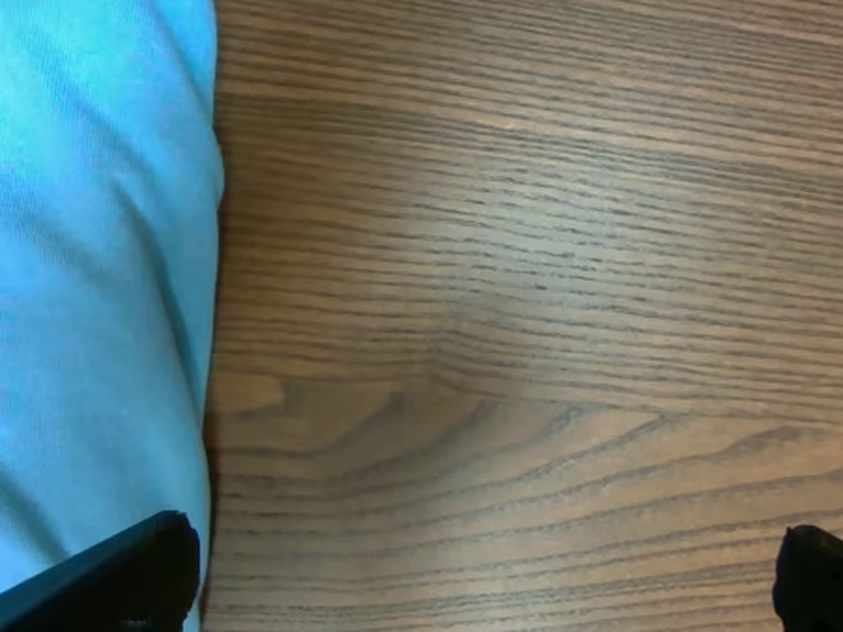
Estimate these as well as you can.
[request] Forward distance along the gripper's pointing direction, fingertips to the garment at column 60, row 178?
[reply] Roughly 9.9 cm ahead of the tips.
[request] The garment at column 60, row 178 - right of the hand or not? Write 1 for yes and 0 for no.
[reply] 0
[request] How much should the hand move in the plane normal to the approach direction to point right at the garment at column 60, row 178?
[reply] Move the gripper 12.0 cm left and 3.7 cm up.
